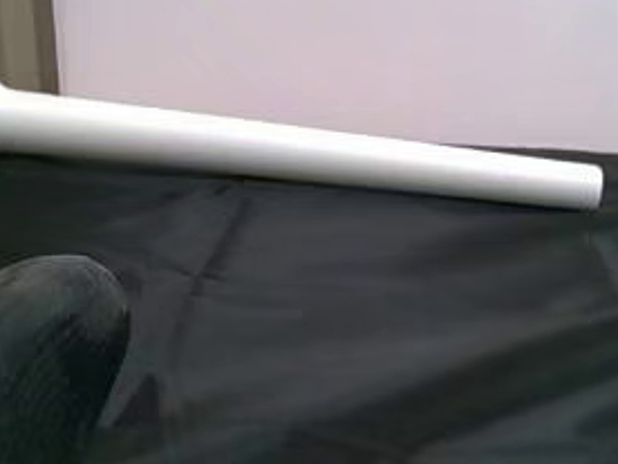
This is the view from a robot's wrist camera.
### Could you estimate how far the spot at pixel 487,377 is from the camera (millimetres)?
345 millimetres

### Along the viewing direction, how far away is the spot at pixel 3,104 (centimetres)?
53.9 centimetres

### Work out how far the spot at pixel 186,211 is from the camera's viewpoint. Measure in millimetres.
497 millimetres

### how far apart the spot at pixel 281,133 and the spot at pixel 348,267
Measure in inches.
5.4 inches

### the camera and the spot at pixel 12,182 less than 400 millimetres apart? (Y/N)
N

